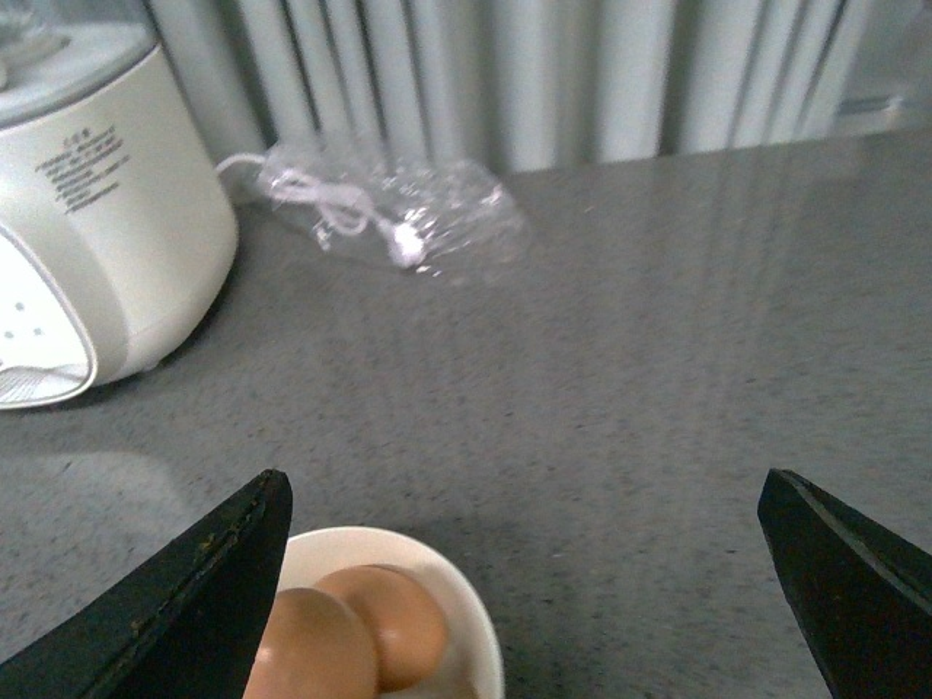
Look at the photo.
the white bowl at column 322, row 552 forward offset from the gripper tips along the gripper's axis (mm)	76
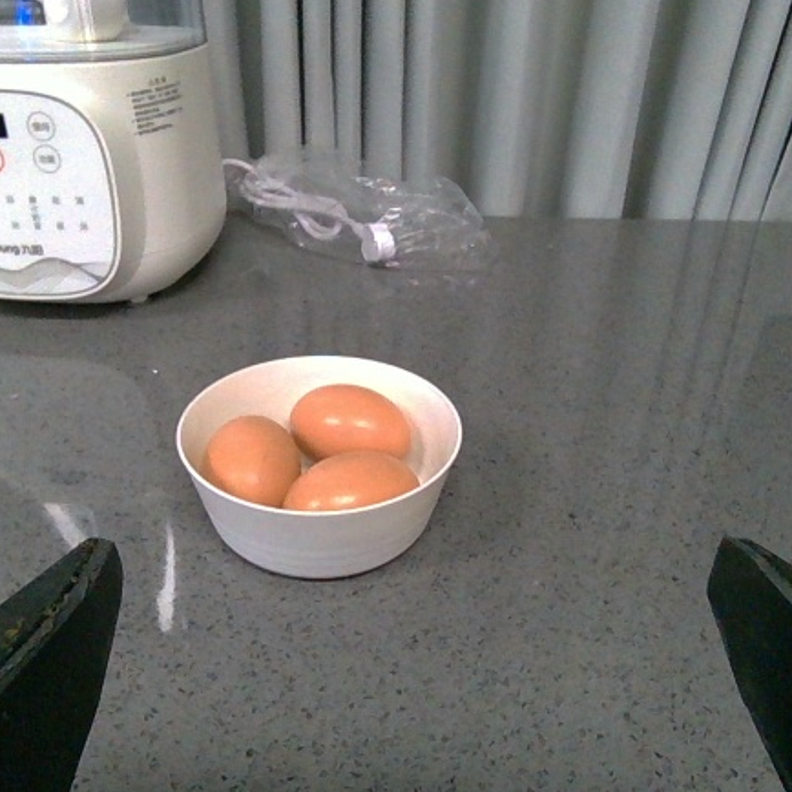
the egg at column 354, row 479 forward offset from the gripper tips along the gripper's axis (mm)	148
